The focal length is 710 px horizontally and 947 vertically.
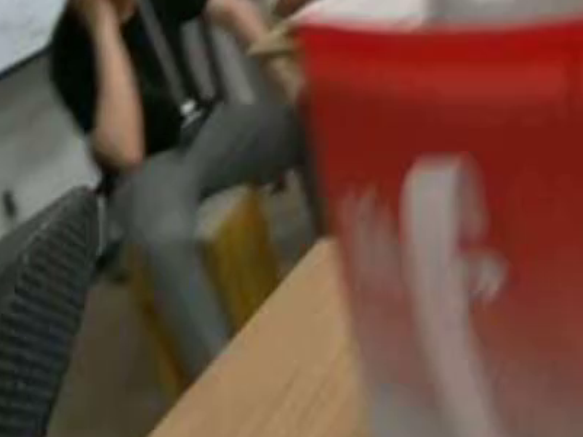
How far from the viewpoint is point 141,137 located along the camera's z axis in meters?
1.729

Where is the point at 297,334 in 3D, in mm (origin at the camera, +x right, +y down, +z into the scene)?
(7, 85, 717)

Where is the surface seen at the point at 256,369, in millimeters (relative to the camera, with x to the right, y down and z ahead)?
(-33, 108, 701)

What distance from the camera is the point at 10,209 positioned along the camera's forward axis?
2.597m

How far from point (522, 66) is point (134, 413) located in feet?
6.583

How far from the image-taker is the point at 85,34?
66.43 inches

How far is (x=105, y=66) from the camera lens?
5.441 feet

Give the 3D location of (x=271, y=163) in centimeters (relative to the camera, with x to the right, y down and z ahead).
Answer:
(-5.2, -11.2, 187.1)

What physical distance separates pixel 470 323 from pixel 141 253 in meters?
1.467

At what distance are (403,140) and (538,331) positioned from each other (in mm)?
71

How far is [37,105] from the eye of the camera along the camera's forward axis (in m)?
2.623

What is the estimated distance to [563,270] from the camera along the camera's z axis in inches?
9.34

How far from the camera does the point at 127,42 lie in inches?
68.84

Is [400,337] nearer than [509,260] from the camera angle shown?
No

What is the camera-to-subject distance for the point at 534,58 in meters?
0.219

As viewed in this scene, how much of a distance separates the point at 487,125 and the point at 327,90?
0.076 m

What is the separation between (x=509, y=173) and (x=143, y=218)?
149.3 cm

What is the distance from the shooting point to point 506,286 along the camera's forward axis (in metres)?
0.252

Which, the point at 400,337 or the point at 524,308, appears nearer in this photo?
the point at 524,308

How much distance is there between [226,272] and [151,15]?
535 millimetres
